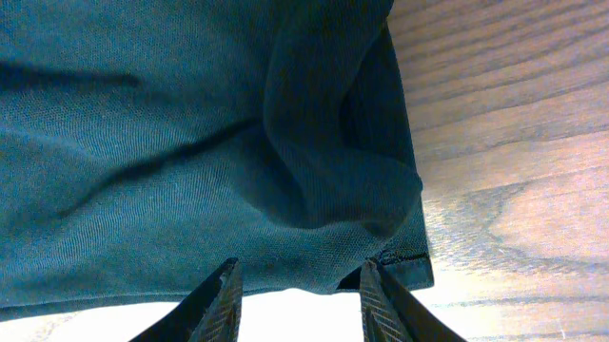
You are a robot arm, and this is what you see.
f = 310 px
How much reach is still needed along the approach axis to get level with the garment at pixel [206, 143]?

44 mm

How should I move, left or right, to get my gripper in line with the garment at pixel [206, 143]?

Left

